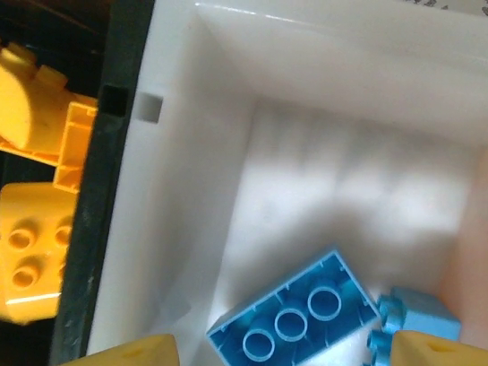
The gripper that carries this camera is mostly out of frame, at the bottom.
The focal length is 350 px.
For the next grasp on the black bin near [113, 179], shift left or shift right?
To grasp the black bin near [113, 179], the jaws have to slide left.

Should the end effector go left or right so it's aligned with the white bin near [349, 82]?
The white bin near [349, 82] lies to the gripper's right.

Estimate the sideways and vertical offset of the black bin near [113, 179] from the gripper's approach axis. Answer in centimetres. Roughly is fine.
To center the black bin near [113, 179] on the tool axis, the gripper moves 4 cm left and 4 cm up.

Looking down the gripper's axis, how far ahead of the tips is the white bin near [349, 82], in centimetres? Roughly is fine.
Measured along the approach axis, the fingertips are short of the white bin near [349, 82] by 5 cm.

